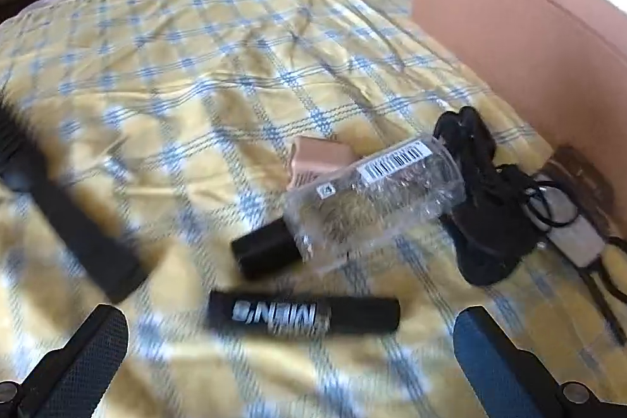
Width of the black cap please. roughly 2.4cm
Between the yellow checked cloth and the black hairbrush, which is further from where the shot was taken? the yellow checked cloth
